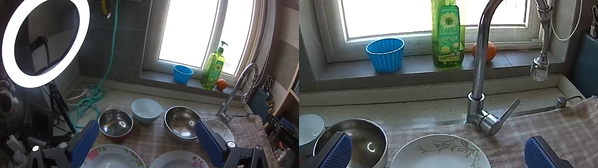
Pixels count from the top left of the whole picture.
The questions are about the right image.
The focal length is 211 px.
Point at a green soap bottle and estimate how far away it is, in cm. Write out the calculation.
Pixel: (448, 27)
Opposite edges: (431, 16), (464, 16)
Apparent size = 464 − 431 = 33 px
Physical size ≈ 8.5 cm
Distance from the camera = focal length × physical size ÷ apparent size = 211 × 8.5 ÷ 33 = 54.3 cm
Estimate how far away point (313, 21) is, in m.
0.553
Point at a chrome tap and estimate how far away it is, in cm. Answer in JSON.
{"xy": [480, 58], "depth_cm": 39.9}
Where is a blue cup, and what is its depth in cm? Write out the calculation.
Pixel: (386, 55)
Opposite edges: (368, 55), (403, 55)
Apparent size = 403 − 368 = 35 px
Physical size ≈ 9.7 cm
Distance from the camera = focal length × physical size ÷ apparent size = 211 × 9.7 ÷ 35 = 58.5 cm
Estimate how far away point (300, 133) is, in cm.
40.5
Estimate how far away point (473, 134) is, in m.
0.454
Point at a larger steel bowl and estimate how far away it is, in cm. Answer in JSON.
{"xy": [361, 153], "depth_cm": 36.8}
